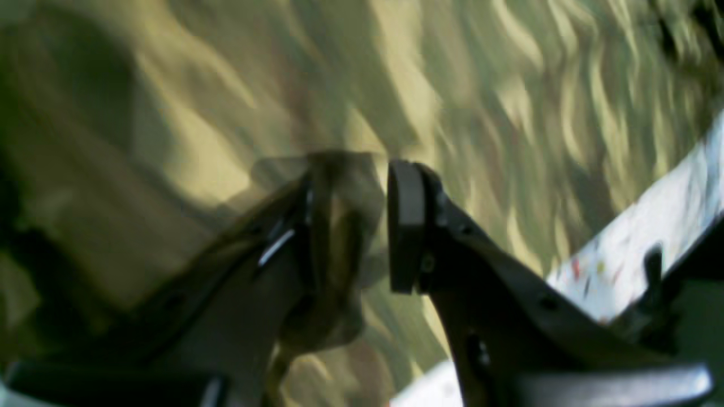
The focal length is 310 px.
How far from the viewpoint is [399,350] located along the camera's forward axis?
142 mm

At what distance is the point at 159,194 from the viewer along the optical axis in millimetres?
97

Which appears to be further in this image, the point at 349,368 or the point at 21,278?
the point at 349,368

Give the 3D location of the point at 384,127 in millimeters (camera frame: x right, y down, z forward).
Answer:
(7, -34, 130)

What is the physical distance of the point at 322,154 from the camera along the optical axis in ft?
0.39

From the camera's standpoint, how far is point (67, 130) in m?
0.09

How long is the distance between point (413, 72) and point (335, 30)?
1.47 inches

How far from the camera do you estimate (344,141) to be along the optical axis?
0.12 metres

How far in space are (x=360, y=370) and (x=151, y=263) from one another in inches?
3.66

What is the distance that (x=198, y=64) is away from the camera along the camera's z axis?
0.10 m

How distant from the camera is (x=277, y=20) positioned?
0.350 feet

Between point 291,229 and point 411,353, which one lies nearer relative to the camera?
point 291,229

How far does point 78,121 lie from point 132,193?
24 mm

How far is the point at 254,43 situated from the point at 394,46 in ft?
0.18

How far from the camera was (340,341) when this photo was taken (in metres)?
0.13

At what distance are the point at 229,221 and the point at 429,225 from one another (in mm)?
68

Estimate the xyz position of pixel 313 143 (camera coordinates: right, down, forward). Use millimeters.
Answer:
(-21, -24, 118)

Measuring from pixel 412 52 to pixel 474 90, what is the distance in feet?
0.13

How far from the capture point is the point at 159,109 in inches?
3.72

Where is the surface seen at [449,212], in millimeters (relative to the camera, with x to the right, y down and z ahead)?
(24, 2, 90)

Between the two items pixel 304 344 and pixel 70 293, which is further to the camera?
pixel 304 344
